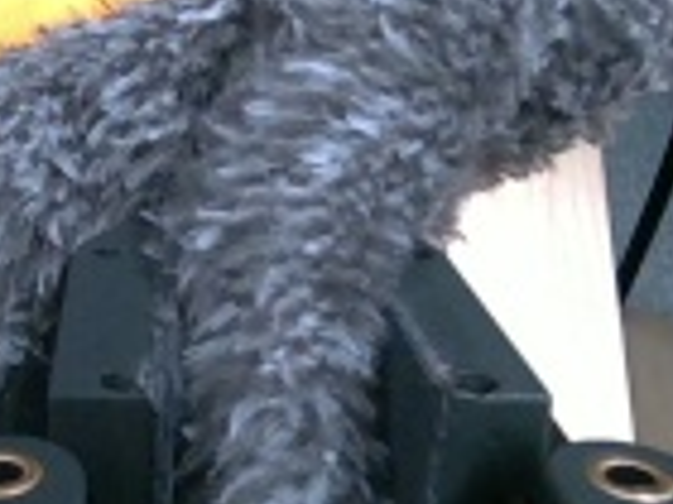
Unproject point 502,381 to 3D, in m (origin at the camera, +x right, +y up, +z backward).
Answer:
(0.012, -0.010, -0.081)

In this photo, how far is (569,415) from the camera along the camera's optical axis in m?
0.266

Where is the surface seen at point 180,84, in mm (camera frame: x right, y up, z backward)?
(-15, 16, -98)

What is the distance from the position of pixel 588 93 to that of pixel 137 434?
5.8 centimetres

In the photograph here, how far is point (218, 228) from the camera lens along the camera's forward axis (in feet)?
0.296

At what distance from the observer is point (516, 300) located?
28.5 cm

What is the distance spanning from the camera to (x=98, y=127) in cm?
9.4

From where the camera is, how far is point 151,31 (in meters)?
0.098

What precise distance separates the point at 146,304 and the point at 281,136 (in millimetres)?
20

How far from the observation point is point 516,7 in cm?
10.1

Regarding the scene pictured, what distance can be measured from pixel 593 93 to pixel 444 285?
2.8 cm

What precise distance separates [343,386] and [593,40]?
43mm

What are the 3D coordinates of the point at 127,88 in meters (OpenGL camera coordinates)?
(-0.020, 0.015, -0.096)

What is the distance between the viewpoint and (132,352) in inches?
3.10

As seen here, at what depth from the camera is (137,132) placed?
9.6 centimetres

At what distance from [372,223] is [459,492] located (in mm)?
25

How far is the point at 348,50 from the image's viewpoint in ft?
0.320

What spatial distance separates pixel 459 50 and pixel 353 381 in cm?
3.3
